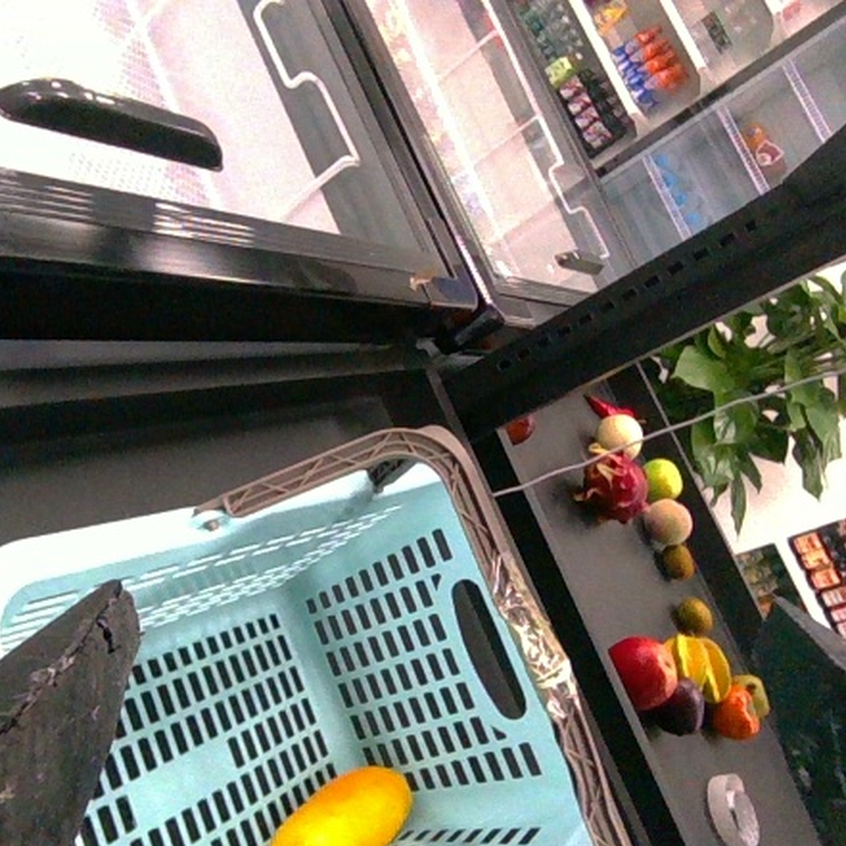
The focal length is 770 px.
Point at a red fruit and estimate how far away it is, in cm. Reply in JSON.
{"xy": [645, 666], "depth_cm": 105.4}
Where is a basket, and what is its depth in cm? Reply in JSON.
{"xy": [342, 618], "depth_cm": 64.4}
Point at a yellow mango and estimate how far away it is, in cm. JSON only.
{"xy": [355, 814], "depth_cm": 56.2}
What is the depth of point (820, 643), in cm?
8.8
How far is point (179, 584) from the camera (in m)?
0.454
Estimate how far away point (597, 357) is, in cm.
82.3
